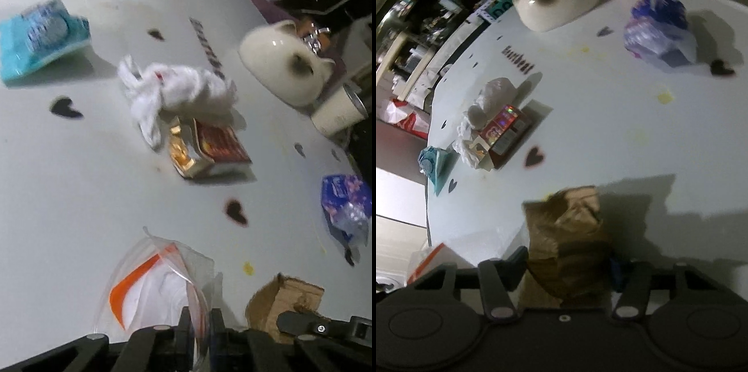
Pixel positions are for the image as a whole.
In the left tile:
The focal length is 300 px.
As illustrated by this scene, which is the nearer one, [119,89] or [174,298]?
[174,298]

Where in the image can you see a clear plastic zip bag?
[159, 284]

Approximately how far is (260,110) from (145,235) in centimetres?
31.4

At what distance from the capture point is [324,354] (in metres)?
0.073

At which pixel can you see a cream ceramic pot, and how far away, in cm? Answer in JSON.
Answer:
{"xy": [280, 62], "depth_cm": 48.3}

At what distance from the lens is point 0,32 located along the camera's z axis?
0.252 metres

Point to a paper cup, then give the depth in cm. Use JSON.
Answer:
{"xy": [337, 111], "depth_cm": 53.0}

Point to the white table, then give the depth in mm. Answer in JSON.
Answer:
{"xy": [8, 199], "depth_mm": 191}

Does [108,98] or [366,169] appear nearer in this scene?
[108,98]

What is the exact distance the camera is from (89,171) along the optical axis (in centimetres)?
24.1

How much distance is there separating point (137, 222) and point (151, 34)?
0.300 meters

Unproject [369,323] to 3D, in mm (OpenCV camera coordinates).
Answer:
(120, 84, 156)

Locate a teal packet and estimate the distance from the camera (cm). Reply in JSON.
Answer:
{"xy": [40, 42], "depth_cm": 23.6}

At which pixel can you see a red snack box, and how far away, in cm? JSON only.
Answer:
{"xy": [218, 144], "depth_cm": 31.6}

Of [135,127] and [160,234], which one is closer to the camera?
[160,234]

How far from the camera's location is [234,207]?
0.316 meters

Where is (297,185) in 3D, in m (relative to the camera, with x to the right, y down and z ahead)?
(0.158, -0.005, 0.416)

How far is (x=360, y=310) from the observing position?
37.1 cm

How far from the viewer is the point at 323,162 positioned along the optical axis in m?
0.516

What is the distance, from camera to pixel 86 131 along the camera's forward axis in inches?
10.17

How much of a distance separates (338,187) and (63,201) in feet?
1.281

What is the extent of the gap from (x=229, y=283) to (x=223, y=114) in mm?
199

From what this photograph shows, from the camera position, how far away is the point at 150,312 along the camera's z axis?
140 millimetres
